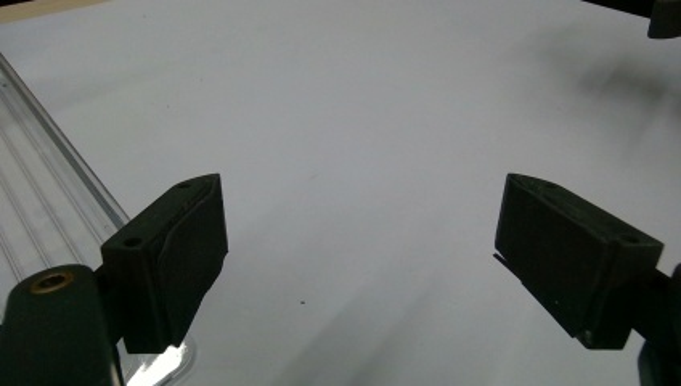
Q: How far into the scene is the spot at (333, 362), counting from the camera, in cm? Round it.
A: 13
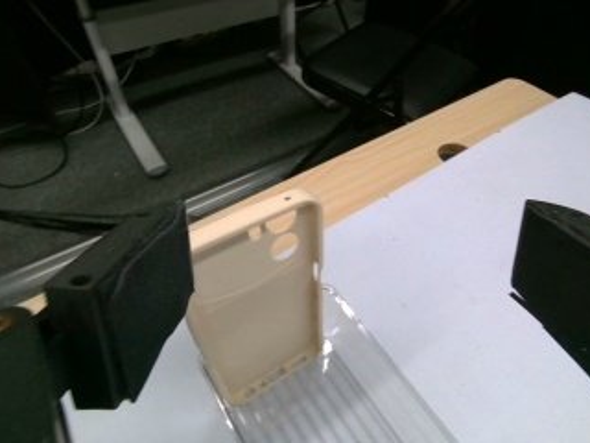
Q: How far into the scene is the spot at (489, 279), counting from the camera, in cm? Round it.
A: 36
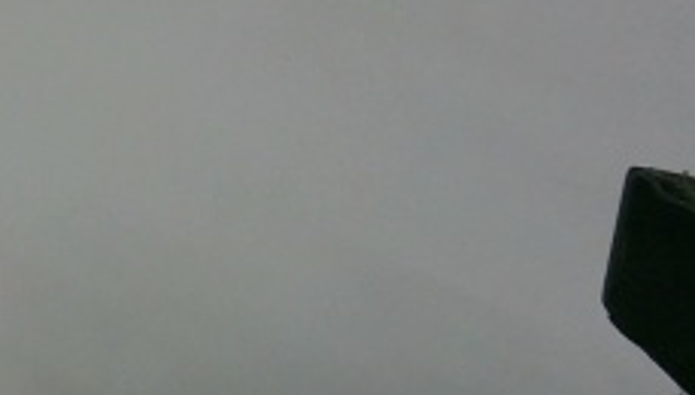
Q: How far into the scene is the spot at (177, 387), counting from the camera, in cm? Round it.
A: 15
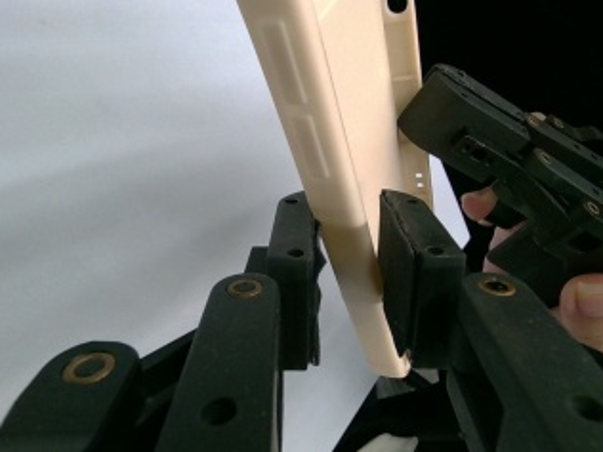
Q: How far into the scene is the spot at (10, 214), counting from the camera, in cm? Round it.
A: 15
